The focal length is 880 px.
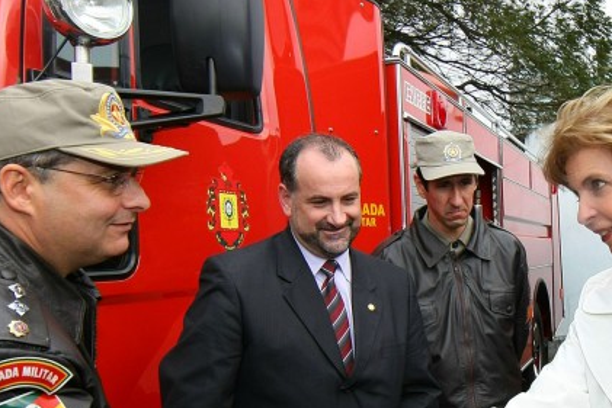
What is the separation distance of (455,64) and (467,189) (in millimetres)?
10750

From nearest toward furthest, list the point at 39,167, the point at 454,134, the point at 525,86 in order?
the point at 39,167 < the point at 454,134 < the point at 525,86

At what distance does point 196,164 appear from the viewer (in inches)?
111

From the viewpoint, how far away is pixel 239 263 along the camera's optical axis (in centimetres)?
260

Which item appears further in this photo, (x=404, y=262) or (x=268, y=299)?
(x=404, y=262)

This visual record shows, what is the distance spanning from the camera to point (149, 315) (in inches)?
103

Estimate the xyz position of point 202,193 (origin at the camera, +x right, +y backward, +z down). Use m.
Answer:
(-0.32, -2.84, -0.03)

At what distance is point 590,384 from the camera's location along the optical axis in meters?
2.26

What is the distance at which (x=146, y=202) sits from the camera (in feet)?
6.88

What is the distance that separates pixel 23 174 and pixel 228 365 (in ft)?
2.87

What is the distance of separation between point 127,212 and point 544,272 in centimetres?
799

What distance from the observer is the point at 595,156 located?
214 centimetres

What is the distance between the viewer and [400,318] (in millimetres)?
2799

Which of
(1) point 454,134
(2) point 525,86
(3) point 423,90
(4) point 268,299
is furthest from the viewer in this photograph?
(2) point 525,86

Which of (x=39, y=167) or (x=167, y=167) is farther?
(x=167, y=167)

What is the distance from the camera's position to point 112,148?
6.34 feet

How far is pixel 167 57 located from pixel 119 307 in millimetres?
1402

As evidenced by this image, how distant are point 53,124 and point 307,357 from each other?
1059 millimetres

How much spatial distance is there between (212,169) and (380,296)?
68 centimetres

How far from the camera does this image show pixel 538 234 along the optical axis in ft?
30.9

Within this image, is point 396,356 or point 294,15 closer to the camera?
point 396,356

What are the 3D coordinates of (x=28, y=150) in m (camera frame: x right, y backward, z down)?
(-0.55, -1.85, -0.11)

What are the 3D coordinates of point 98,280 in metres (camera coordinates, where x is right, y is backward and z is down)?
(-0.54, -2.39, 0.20)
